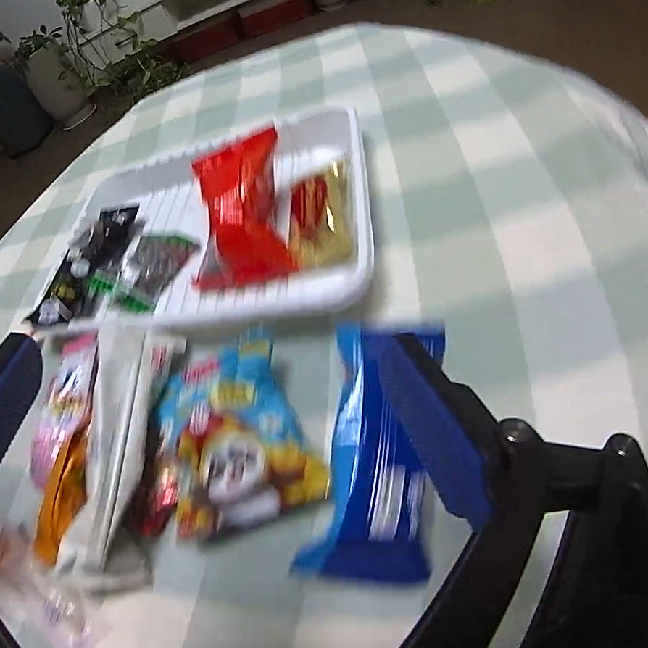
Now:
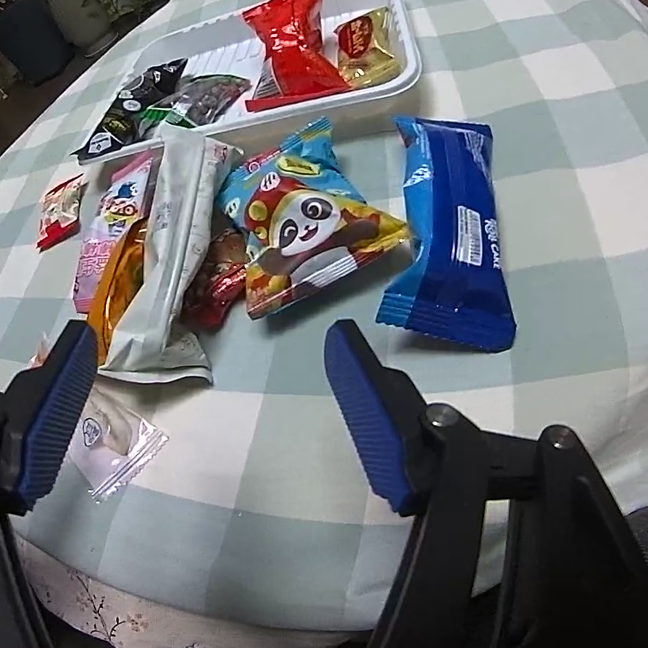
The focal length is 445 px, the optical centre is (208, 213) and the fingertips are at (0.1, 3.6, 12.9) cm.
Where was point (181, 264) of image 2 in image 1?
[115, 495]
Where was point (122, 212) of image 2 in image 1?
[70, 402]
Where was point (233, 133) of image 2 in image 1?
[172, 328]
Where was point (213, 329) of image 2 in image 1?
[154, 534]
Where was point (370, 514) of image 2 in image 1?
out of view
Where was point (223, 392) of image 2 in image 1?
[161, 595]
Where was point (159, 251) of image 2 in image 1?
[94, 482]
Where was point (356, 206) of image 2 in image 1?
[283, 450]
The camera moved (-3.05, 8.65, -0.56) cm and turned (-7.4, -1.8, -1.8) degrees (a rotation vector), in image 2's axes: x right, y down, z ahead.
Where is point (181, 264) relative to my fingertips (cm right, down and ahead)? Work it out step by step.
Match in image 1: (115, 495)
Lens distortion: too large to triangulate
Depth by eye ~ 20.0 cm
Right of the camera = (x - centre x) * depth / focal length = (181 - 208) * 20.0 / 445 = -1.2 cm
Down from the camera = (y - centre y) * depth / focal length = (264 - 213) * 20.0 / 445 = 2.3 cm
Offset = (right, down, depth) - fingertips = (-1.2, 2.3, 20.0) - (0.1, 3.6, 12.9) = (-1.3, -1.3, 7.1) cm
Between the fingers? no
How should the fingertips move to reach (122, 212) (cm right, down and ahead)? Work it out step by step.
Match in image 1: (70, 402)
Lens distortion: too large to triangulate
Depth by eye ~ 27.8 cm
Right of the camera = (x - centre x) * depth / focal length = (122 - 208) * 27.8 / 445 = -5.4 cm
Down from the camera = (y - centre y) * depth / focal length = (212 - 213) * 27.8 / 445 = -0.1 cm
Offset = (right, down, depth) - fingertips = (-5.4, -0.1, 27.8) - (0.1, 3.6, 12.9) = (-5.5, -3.7, 14.9) cm
Between the fingers? no
